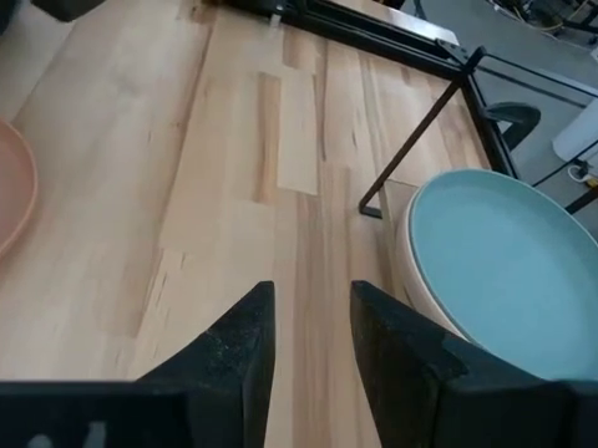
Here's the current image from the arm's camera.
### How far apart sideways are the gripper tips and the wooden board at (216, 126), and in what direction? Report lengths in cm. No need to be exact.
Left: 8 centimetres.

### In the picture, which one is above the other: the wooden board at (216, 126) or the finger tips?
The wooden board at (216, 126).

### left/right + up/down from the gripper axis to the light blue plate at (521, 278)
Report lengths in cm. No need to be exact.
Right: 19 centimetres, down: 10 centimetres.

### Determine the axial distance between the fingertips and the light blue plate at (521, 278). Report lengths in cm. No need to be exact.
~20 centimetres.

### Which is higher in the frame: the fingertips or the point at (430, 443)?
The fingertips.

